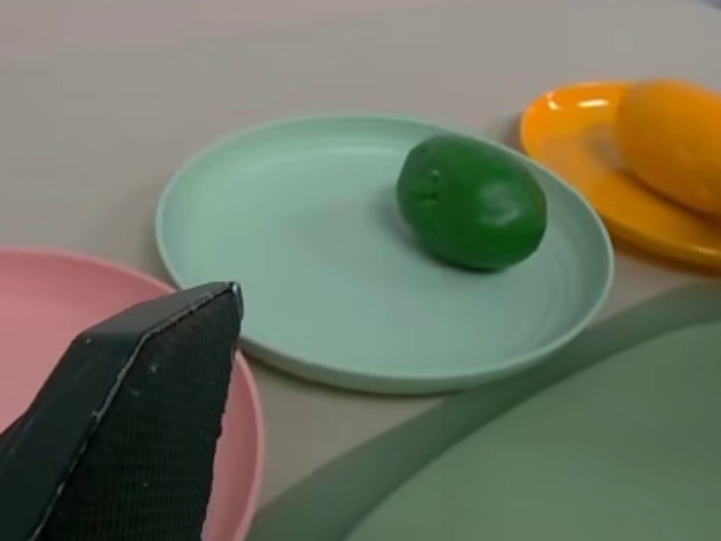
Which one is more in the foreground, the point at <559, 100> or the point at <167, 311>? point at <167, 311>
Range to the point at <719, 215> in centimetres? 37.6
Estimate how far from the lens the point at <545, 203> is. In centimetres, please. 36.6
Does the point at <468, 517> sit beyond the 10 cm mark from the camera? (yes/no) Yes
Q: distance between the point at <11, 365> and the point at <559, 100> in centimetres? 32.4
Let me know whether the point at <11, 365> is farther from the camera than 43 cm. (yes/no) No
